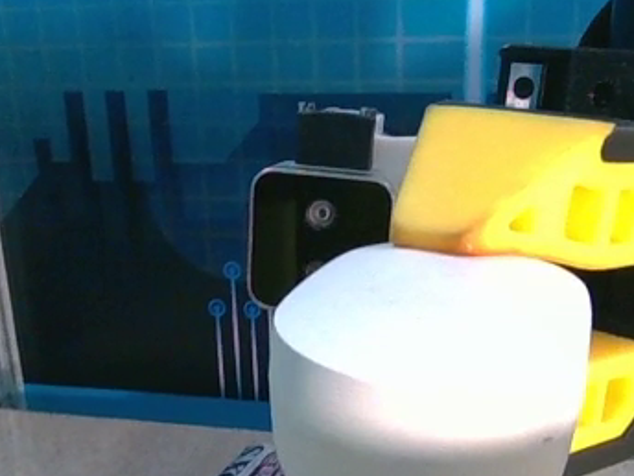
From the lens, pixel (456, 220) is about 0.108 metres away.
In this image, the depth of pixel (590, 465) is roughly 0.138 metres.
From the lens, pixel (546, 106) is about 0.174 metres away.
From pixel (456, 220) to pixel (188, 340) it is 0.657 metres.
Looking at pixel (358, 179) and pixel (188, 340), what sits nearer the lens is pixel (358, 179).
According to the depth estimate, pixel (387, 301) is 0.089 metres from the camera.
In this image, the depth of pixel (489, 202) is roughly 0.108 metres.
